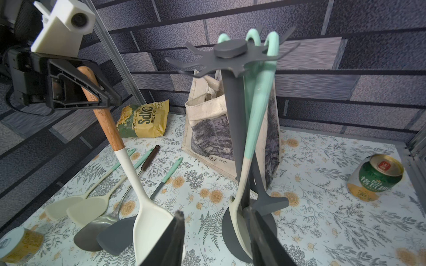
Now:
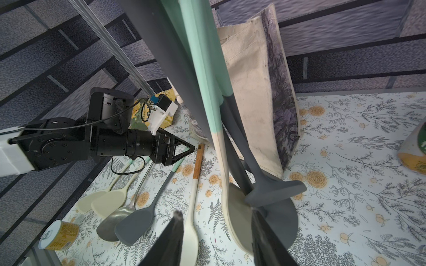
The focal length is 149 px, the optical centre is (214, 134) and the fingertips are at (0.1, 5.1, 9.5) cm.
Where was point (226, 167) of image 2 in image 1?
[244, 184]
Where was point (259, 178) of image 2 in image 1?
[263, 194]
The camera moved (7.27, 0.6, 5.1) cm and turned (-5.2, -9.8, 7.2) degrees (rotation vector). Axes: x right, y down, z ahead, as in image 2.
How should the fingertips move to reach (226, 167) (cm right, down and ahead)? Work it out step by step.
In image 1: (244, 184)
Lens distortion: small
Without the rotation = (244, 184) rotated by (5.2, 9.8, -7.2) degrees = (276, 166)
Shift in x = 276 - 226 = 50 px
Pixels from centre = 276 - 214 = 62 px
Depth = (focal length × move right - pixels from centre × move ahead) / shift = (149 × 7.27 - 62 × 5.1) / 50 = (1083.23 - 316.2) / 50 = 767.03 / 50 = 15.3 cm
Right of the camera ≈ 1.2 cm
Down from the camera ≈ 3.2 cm
From the fingertips = (right, down, depth) - fingertips = (1.2, 3.2, 15.3) - (0.1, 5.1, 9.5) = (1.1, -1.9, 5.8) cm
Between the fingers? no
